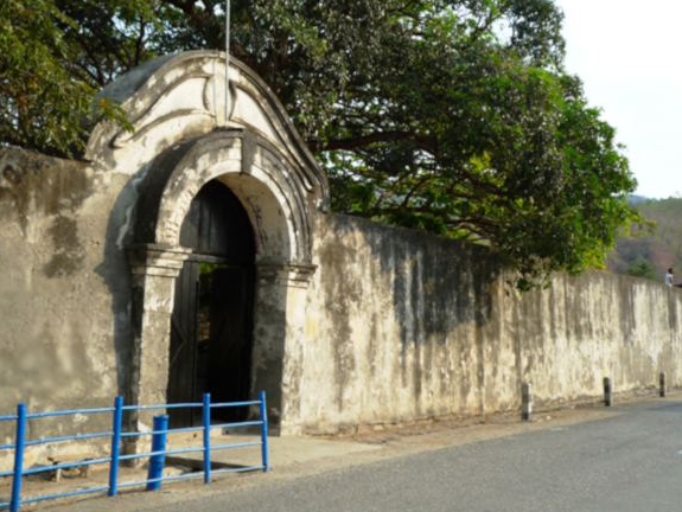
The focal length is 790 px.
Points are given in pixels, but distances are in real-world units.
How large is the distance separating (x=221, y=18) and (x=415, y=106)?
3440 millimetres

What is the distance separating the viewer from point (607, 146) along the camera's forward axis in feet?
44.7

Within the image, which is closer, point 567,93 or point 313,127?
point 313,127

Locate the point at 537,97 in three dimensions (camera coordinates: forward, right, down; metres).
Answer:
(12.29, 3.09, -2.49)

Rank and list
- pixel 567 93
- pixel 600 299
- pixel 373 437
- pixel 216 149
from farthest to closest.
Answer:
1. pixel 600 299
2. pixel 567 93
3. pixel 373 437
4. pixel 216 149

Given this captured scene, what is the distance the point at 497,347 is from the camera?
585 inches

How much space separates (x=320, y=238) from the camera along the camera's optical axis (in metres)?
10.9

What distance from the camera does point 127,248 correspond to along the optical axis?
833 centimetres

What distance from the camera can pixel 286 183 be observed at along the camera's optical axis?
10104mm

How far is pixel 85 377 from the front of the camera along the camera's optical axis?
25.8ft

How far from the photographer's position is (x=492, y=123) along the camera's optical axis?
1197cm

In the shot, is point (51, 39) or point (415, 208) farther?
point (415, 208)

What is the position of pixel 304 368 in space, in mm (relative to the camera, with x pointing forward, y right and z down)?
(10509, -488, 1488)

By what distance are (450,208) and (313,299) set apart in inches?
263

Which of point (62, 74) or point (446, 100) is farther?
point (446, 100)

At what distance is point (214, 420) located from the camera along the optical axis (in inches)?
411

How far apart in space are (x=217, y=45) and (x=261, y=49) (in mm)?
1309

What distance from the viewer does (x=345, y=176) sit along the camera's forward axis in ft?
54.2

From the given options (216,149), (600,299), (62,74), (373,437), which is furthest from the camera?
(600,299)

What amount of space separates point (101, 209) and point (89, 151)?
608mm

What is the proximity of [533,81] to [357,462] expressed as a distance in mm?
6863

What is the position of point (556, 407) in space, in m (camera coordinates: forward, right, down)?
(16.57, 4.52, 3.16)

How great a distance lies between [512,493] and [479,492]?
0.28 metres
